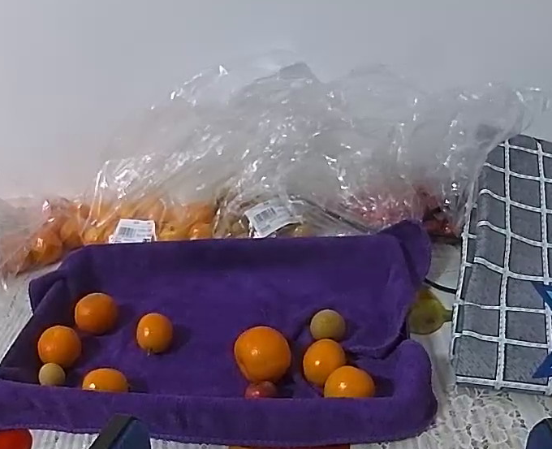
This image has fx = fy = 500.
### Is the gap between the camera and the surface at (234, 222) smaller than 100 centimeters?
yes

### If you measured straight from the surface at (295, 48) to the surface at (332, 218) with a ruler, what would you get? Roughly is fine.
22 centimeters

### What's the as-the-crow-flies distance from the surface at (73, 258) to the surface at (234, 222)? Roughly is fine.
18 centimeters

### Tell me which of the surface at (84, 166) and the surface at (332, 218) is more distant from the lens.
the surface at (84, 166)

